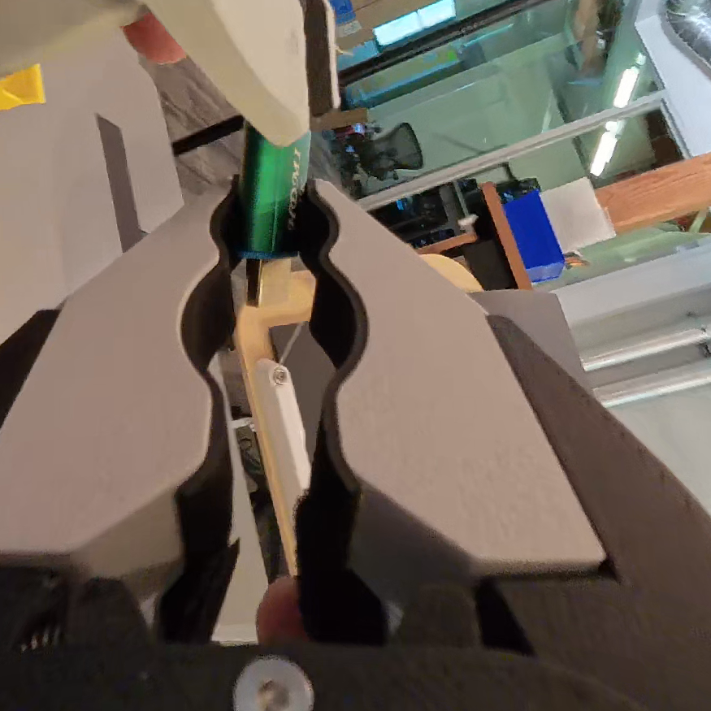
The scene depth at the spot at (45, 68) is 57.8 centimetres.
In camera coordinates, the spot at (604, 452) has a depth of 8.2 centimetres.
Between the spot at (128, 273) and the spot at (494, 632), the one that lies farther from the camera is the spot at (128, 273).
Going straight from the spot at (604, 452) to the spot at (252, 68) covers 7.1 centimetres.
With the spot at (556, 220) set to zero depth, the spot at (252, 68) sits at -170.1 centimetres.
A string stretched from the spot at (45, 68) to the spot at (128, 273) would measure 61.7 centimetres.
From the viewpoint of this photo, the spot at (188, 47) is 9.2 centimetres away.
